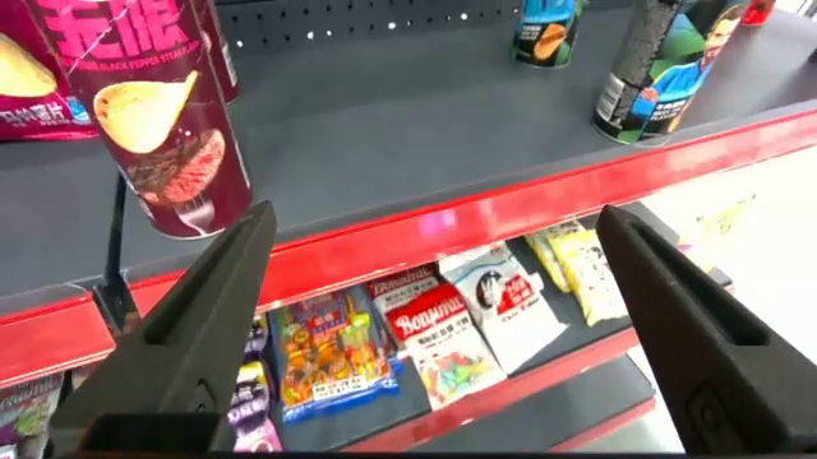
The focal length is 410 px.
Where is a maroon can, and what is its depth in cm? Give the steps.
Pixel: (152, 115)
Endpoints: (99, 128), (212, 66)
Span in pixels = √((212 - 99)² + (128 - 66)²) = 129 px
Physical span ≈ 6.2 cm
Depth = focal length × physical span / span in pixels = 410 × 6.2 / 129 = 19.7 cm
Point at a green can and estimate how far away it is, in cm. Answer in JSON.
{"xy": [651, 77], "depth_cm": 30.8}
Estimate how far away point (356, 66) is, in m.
0.429
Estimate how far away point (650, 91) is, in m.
0.313
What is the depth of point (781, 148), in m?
0.385
